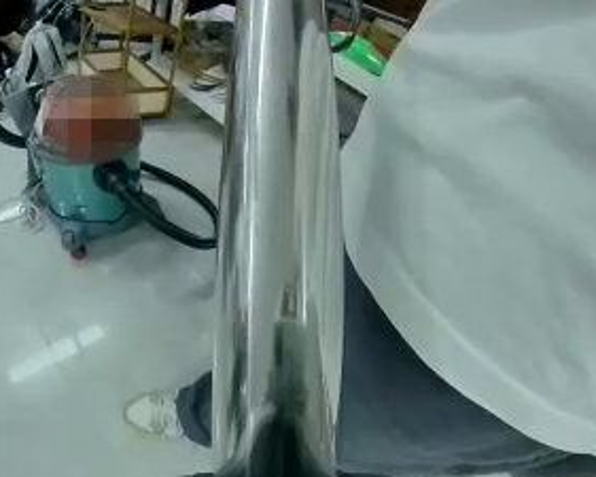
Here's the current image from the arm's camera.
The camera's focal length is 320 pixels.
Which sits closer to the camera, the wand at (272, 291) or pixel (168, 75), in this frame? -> The wand at (272, 291).
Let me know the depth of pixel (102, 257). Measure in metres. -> 0.92m.
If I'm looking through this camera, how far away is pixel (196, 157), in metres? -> 1.42m.
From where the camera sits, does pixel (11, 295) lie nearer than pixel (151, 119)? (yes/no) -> Yes.
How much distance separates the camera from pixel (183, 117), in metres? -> 1.64m.
